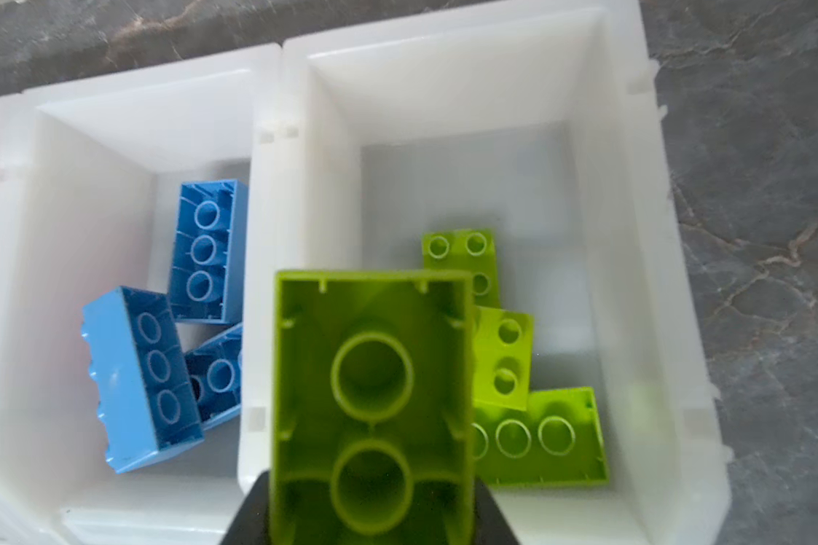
1. Split the photo with one vertical cut so the green brick located at (374, 342) and the blue lego located at (150, 418) land in different parts: is the green brick located at (374, 342) in the right or left part?
right
2. Would the horizontal pixel coordinate of the centre be larger than that of the blue lego located at (150, 418)?
yes
3. To keep the green brick located at (374, 342) from colliding with the blue brick located at (213, 363), which sideways direction in the image should it not be moved, right or left?
left
